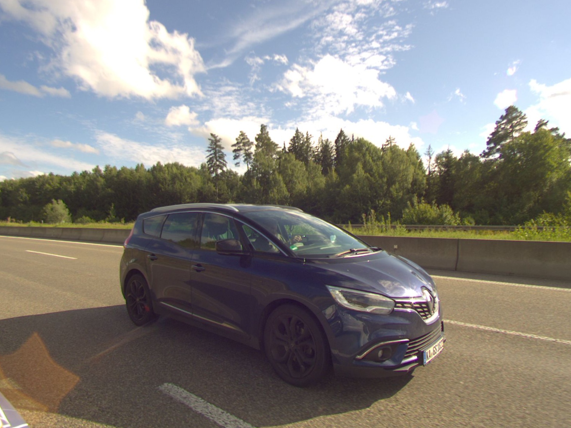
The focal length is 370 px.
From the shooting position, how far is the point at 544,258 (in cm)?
843

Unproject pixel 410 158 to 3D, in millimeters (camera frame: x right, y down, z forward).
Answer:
(19347, -8369, 56830)

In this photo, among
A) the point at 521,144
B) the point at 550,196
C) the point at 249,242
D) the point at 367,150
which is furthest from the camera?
the point at 367,150

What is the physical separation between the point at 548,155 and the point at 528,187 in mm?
4572

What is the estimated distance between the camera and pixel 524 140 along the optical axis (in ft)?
167

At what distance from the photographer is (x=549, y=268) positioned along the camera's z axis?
27.1ft

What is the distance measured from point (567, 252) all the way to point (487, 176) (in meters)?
50.7

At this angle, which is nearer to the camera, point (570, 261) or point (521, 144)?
point (570, 261)

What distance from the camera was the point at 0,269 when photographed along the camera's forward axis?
36.1ft

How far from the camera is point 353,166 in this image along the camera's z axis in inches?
2639

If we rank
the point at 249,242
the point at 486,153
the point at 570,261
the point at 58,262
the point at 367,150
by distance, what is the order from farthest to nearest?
1. the point at 367,150
2. the point at 486,153
3. the point at 58,262
4. the point at 570,261
5. the point at 249,242

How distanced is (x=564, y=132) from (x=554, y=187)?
1163 cm

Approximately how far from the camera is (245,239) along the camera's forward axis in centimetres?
598

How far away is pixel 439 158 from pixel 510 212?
2040 cm

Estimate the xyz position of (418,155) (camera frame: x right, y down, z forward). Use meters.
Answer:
(23.11, -9.88, 63.97)

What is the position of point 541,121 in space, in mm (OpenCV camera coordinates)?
(47457, -16754, 68592)

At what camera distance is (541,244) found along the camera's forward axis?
8.52 m

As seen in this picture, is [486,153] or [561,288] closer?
[561,288]

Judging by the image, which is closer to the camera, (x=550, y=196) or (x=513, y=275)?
(x=513, y=275)

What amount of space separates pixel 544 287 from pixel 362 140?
209 ft

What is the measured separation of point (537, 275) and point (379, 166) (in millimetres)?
54232

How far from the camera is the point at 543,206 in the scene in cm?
4739

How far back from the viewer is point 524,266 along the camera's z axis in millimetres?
8551
